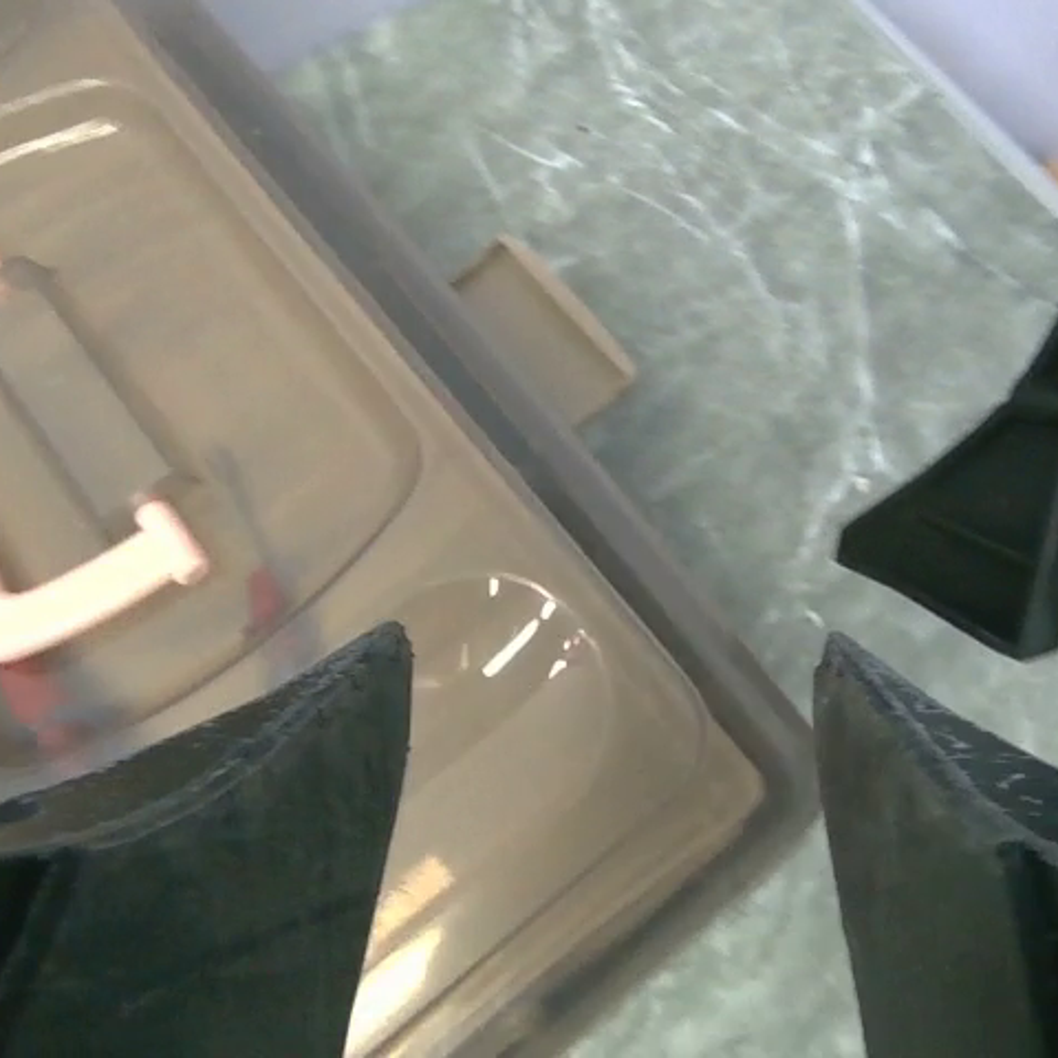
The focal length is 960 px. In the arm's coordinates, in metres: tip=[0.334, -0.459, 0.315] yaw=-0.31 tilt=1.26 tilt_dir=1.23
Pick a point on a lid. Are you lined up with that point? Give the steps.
Lid: pixel (106, 463)
Spot straight below the gripper: (592, 750)
Error right in the image ≈ -0.125 m
Error up in the image ≈ 0.063 m
Image right, in the arm's axes = (cos(yaw), sin(yaw)) = (cos(-0.31), sin(-0.31)) = (0.952, -0.305)
Image up, in the arm's axes = (-sin(yaw), cos(yaw)) = (0.305, 0.952)
Move = error right · image right + error up · image up = -0.125 · (0.952, -0.305) + 0.063 · (0.305, 0.952) = (-0.100, 0.098) m
Goal = tip + move = (0.334, -0.459) + (-0.100, 0.098) = (0.234, -0.361) m
Distance to move = √((-0.100)² + 0.098²) = 0.140 m
Lined up (within 0.02 m)? 0.140 ≥ 0.02, so no
